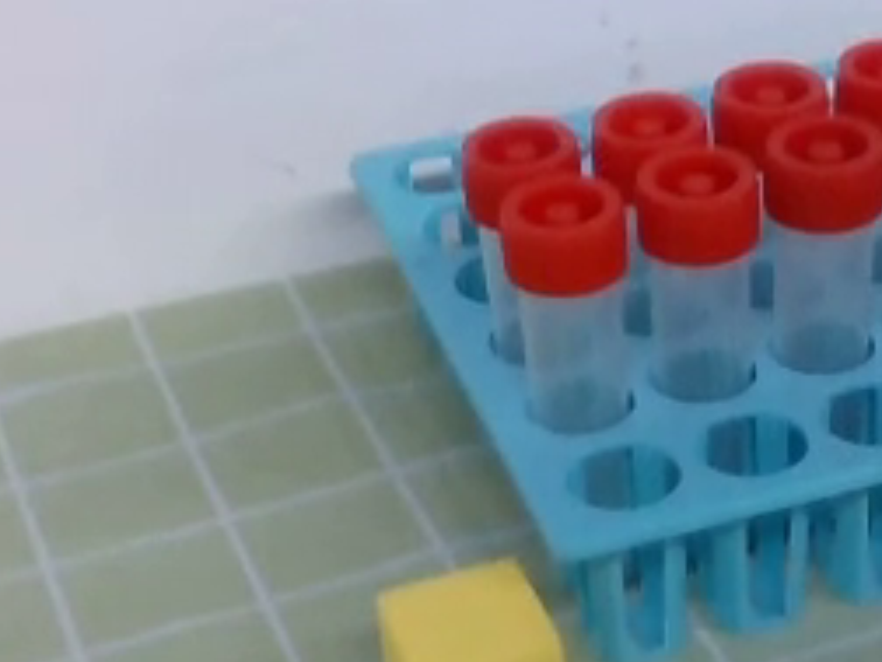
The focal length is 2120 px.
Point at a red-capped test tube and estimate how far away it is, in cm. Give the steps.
Pixel: (701, 218)
Opposite edges: (698, 148), (698, 401)
Span in the image = 401 - 148 = 253 px
Physical span ≈ 6.6 cm
Depth = focal length × physical span / span in the image = 2120 × 6.6 / 253 = 55.3 cm
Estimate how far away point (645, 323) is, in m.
0.574
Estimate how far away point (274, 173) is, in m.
0.704
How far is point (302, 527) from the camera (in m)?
0.620
